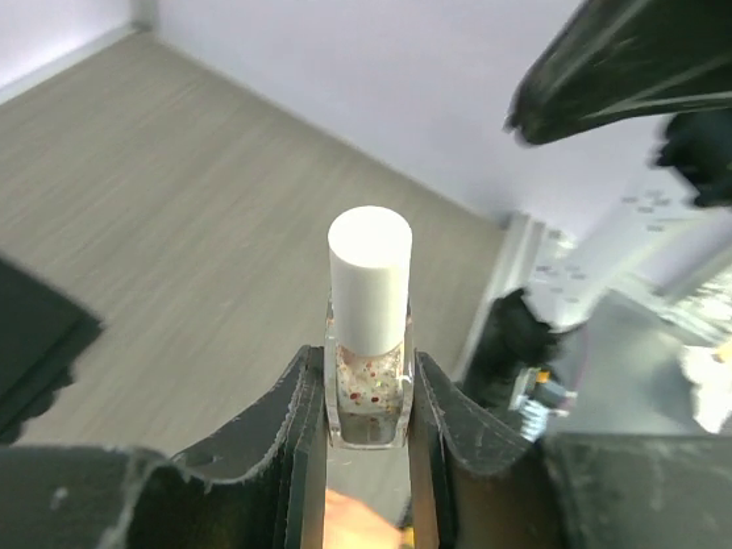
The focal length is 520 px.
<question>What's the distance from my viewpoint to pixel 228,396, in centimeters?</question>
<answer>55.5 centimeters</answer>
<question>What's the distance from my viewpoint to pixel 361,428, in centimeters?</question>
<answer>12.5 centimeters</answer>
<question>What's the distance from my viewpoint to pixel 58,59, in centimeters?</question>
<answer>78.6 centimeters</answer>
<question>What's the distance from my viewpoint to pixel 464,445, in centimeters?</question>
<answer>7.8 centimeters</answer>
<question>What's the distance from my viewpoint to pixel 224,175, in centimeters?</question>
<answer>74.1 centimeters</answer>
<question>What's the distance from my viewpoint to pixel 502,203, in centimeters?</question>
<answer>87.1 centimeters</answer>
